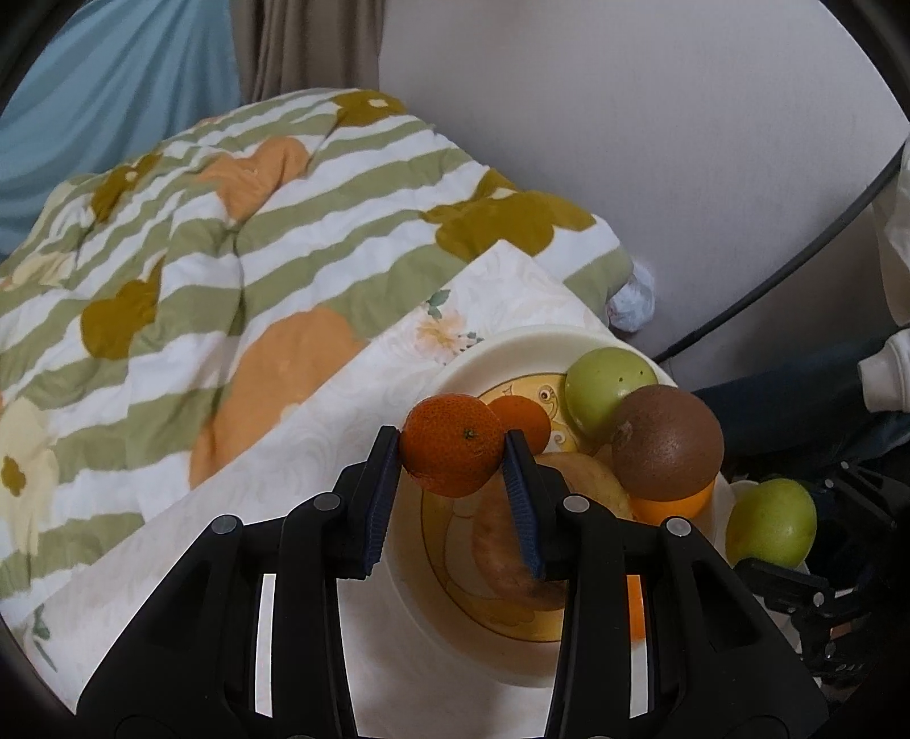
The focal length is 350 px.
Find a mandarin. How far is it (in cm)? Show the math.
Pixel: (453, 440)
Opposite edges: (400, 438), (503, 451)
Size in pixels = √((503 - 400)² + (451 - 438)²) = 104 px
Actual size ≈ 3.3 cm
Distance from the camera = focal length · actual size / size in pixels = 350 · 3.3 / 104 = 11.1 cm
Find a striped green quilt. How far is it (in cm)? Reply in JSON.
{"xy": [181, 293], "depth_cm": 33.2}
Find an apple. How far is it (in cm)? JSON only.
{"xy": [604, 376], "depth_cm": 16.9}
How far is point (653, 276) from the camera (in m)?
0.65
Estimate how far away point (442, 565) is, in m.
0.15
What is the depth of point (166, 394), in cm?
28.0
